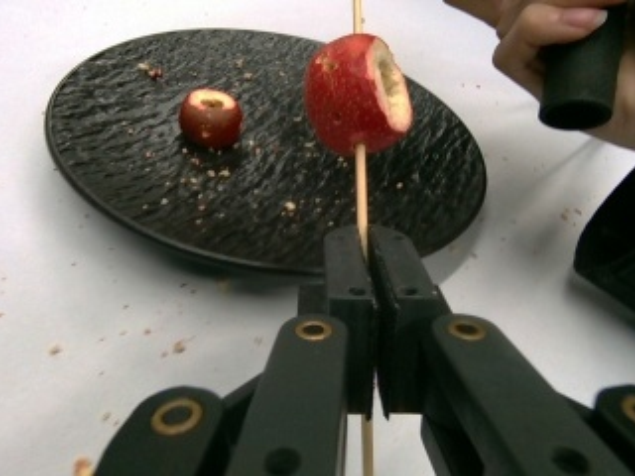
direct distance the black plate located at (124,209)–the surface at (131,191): 1.5 cm
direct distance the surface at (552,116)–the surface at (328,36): 25.8 cm
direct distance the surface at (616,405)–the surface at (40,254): 17.3 cm
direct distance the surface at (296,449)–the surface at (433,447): 3.5 cm
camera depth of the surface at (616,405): 5.7 cm
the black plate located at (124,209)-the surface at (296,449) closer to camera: The surface at (296,449)
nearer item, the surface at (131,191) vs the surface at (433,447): The surface at (433,447)
